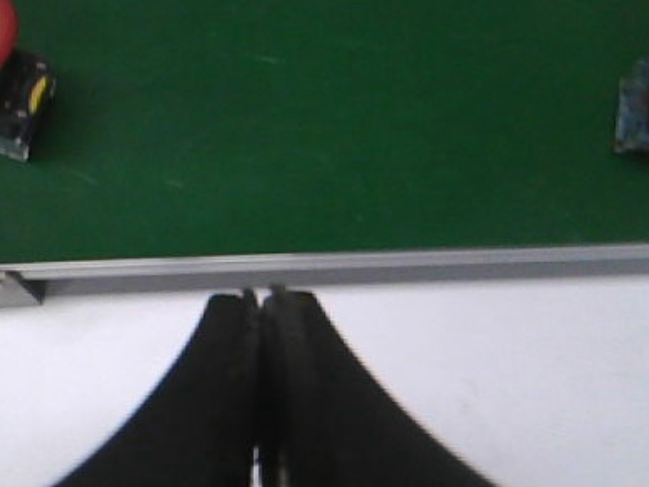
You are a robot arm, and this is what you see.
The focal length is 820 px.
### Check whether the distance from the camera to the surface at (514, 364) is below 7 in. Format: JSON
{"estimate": false}

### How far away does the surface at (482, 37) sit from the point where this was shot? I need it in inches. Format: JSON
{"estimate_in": 13.0}

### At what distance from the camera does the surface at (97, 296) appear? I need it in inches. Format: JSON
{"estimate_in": 13.8}

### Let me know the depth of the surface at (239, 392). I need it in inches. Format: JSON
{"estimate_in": 3.7}

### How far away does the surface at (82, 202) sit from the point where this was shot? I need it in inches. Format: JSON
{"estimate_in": 11.4}

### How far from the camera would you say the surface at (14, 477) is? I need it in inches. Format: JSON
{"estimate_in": 13.0}

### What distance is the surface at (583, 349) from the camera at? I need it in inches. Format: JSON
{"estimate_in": 14.9}

